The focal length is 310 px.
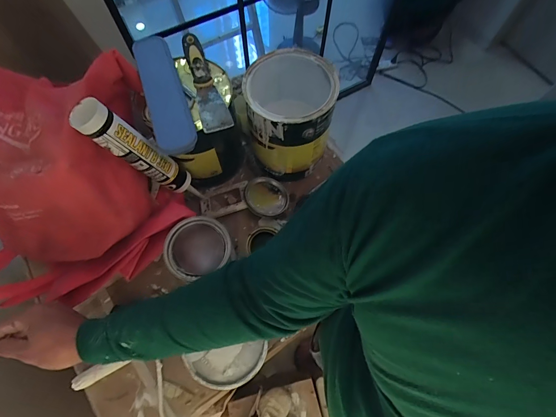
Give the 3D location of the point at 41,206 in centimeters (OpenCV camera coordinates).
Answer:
(-33.8, -0.3, 44.5)

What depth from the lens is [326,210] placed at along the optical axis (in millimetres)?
256

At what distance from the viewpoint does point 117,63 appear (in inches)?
17.52

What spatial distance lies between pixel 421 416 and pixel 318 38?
2087mm

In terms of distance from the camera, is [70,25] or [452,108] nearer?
[70,25]

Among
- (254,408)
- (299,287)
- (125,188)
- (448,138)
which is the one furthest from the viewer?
(254,408)

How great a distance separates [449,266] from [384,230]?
4.2 centimetres

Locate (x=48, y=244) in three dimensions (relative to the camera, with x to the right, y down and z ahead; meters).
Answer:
(-0.356, 0.056, 0.482)

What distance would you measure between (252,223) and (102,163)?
0.984ft

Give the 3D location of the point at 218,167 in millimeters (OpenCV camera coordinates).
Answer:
(-117, -82, 616)

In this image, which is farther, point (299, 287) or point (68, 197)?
point (68, 197)

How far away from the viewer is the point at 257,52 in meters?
1.509

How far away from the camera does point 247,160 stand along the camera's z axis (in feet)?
2.254

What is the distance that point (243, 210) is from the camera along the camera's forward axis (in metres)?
0.643

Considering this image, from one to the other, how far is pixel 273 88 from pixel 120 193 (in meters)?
0.347

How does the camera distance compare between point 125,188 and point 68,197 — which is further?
point 125,188

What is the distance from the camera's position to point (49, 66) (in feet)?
2.362

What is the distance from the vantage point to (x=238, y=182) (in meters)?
0.672

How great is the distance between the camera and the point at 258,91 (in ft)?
2.077

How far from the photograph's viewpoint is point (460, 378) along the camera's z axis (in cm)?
19.1

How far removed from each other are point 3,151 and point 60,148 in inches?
5.23

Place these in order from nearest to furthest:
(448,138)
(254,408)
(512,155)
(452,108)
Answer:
(512,155), (448,138), (254,408), (452,108)

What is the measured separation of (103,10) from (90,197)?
641 mm
